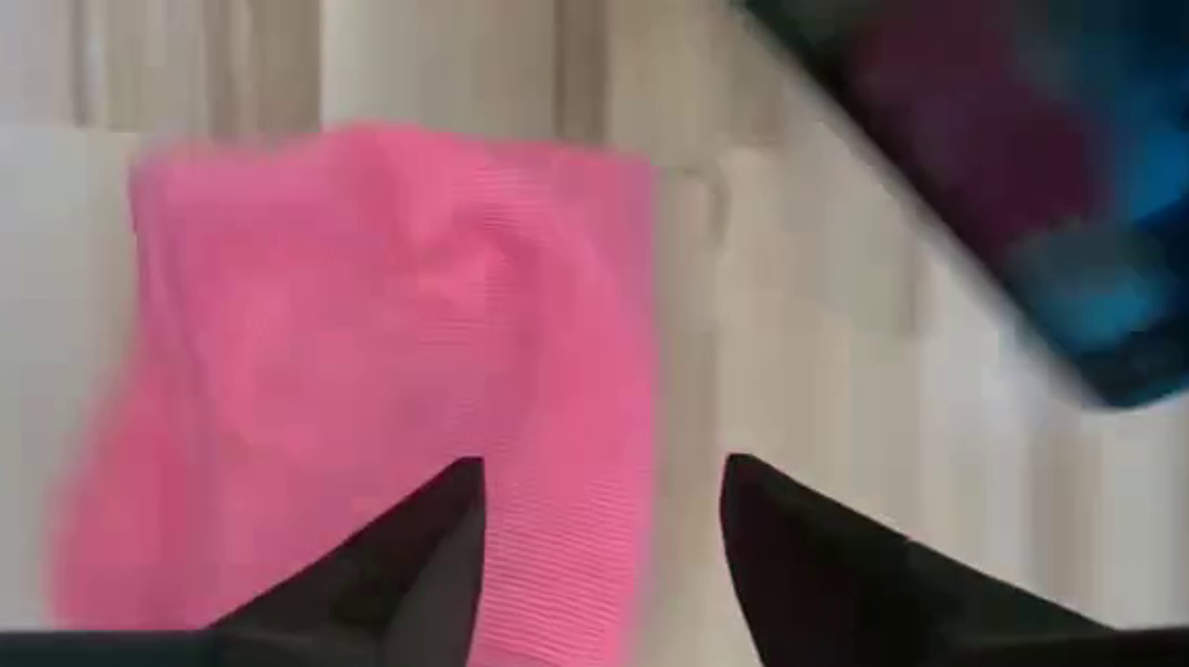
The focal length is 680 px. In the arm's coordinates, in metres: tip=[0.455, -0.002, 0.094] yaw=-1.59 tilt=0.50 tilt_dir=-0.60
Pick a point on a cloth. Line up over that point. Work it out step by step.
Cloth: at (367, 373)
Where the gripper would land: (509, 458)
Offset right in the picture ≈ -0.036 m
Offset up in the picture ≈ 0.021 m
Picture right, in the arm's axes = (cos(yaw), sin(yaw)) = (cos(-1.59), sin(-1.59)) = (-0.019, -1.000)
Picture up, in the arm's axes = (-sin(yaw), cos(yaw)) = (1.000, -0.019)
Move = offset right × picture right + offset up × picture up = -0.036 × (-0.019, -1.000) + 0.021 × (1.000, -0.019) = (0.022, 0.036) m
Target = tip + move = (0.455, -0.002) + (0.022, 0.036) = (0.477, 0.034) m
Distance to move = √(0.022² + 0.036²) = 0.042 m
Already lined up (within 0.02 m)? 0.042 ≥ 0.02, so no
